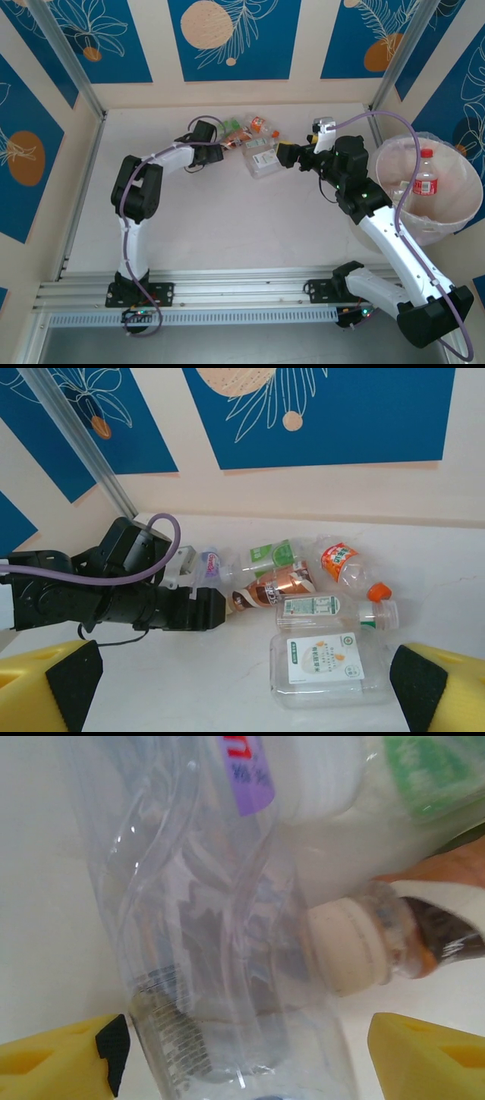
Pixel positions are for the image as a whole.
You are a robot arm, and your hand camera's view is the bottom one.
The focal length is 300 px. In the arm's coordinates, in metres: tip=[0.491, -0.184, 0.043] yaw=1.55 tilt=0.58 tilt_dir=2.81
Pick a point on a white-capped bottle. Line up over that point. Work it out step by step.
White-capped bottle: at (352, 944)
Spot straight below the gripper: (237, 1015)
Offset right in the image ≈ 0.029 m
Offset up in the image ≈ 0.026 m
Image right, in the arm's axes = (cos(yaw), sin(yaw)) = (cos(1.55), sin(1.55)) = (0.021, 1.000)
Image up, in the arm's axes = (-sin(yaw), cos(yaw)) = (-1.000, 0.021)
Move = offset right · image right + offset up · image up = 0.029 · (0.021, 1.000) + 0.026 · (-1.000, 0.021) = (-0.025, 0.030) m
New position = tip + move = (0.491, -0.184) + (-0.025, 0.030) = (0.466, -0.154) m
Distance to move = √((-0.025)² + 0.030²) = 0.039 m
Already lined up (within 0.02 m)? 0.039 ≥ 0.02, so no
